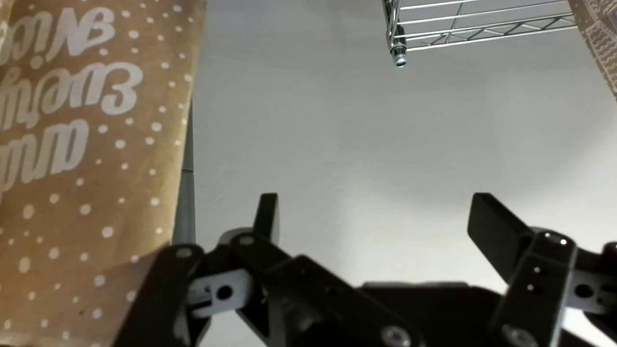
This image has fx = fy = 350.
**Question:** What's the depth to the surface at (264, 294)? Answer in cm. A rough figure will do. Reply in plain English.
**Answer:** From the look of it, the surface at (264, 294) is 10 cm from the camera.

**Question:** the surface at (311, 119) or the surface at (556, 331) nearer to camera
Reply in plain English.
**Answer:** Depth-wise, of the surface at (311, 119) and the surface at (556, 331), the nearer is the surface at (556, 331).

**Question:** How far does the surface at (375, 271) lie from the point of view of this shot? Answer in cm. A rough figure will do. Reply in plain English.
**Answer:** Measured from the camera, the surface at (375, 271) is 59 cm away.

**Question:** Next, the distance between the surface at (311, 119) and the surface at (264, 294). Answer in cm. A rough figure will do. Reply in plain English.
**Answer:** A string stretched from the surface at (311, 119) to the surface at (264, 294) would measure 57 cm.

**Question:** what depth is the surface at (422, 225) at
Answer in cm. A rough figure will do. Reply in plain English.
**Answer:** The estimated depth of the surface at (422, 225) from the camera is 62 cm.

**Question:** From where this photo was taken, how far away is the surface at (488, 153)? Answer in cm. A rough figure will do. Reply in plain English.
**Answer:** The surface at (488, 153) lies at roughly 68 cm from the camera.

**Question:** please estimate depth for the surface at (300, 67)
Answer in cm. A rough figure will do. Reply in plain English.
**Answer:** The photo places the surface at (300, 67) at a depth of 69 cm.

